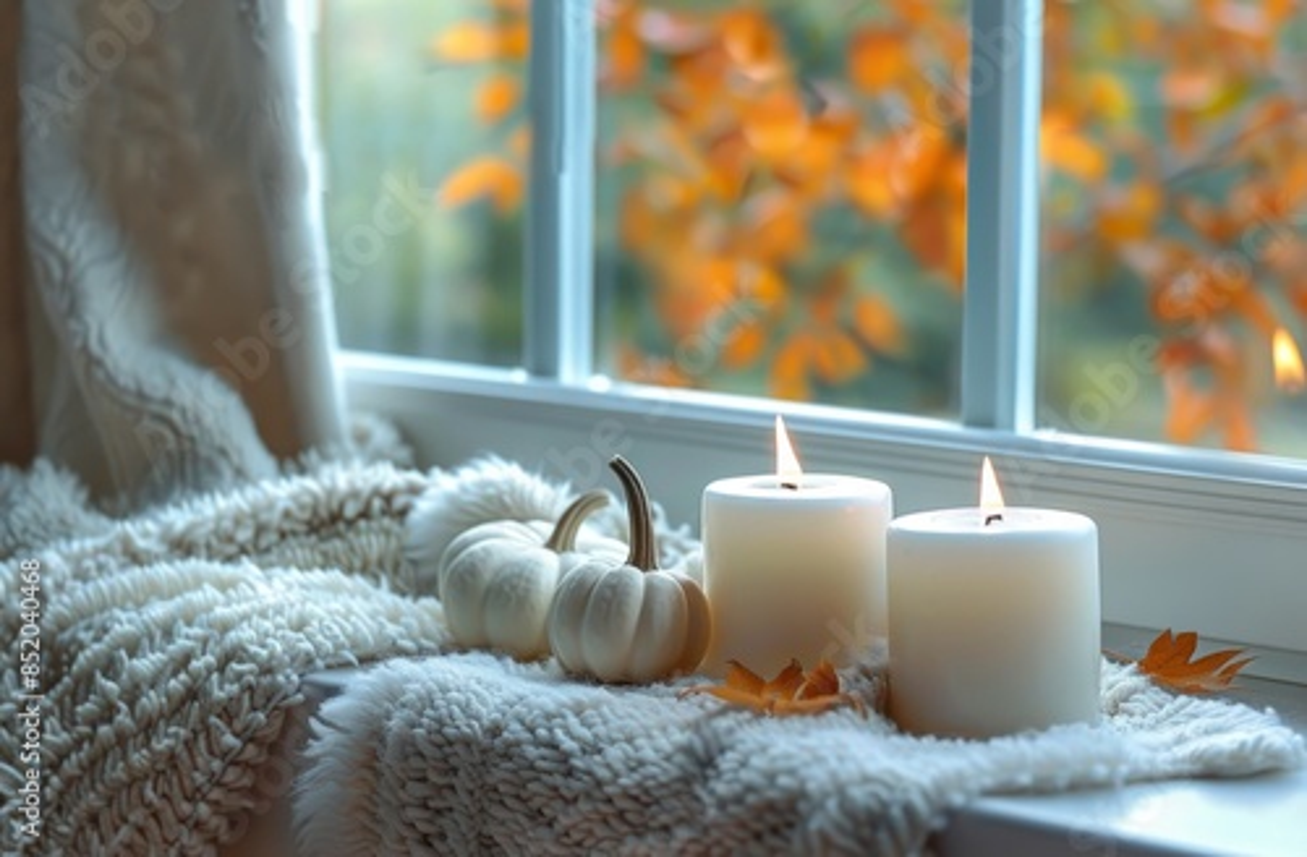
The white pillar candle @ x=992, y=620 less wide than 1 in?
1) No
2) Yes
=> 1
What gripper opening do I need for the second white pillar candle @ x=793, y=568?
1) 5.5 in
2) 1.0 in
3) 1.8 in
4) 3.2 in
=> 4
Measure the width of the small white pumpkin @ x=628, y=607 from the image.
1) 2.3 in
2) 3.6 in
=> 1
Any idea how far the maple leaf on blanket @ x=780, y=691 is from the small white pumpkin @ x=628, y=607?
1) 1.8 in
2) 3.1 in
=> 2
